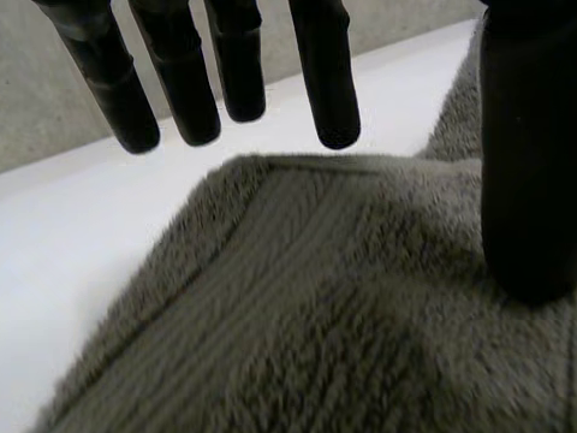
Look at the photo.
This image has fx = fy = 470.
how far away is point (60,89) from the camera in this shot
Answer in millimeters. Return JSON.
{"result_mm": 556}
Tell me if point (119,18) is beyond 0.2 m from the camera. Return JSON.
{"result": true}
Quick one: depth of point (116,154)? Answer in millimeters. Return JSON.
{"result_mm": 490}
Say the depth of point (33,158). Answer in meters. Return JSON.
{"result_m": 0.558}
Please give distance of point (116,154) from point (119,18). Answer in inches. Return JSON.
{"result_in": 7.3}
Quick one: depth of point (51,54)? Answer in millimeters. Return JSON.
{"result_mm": 543}
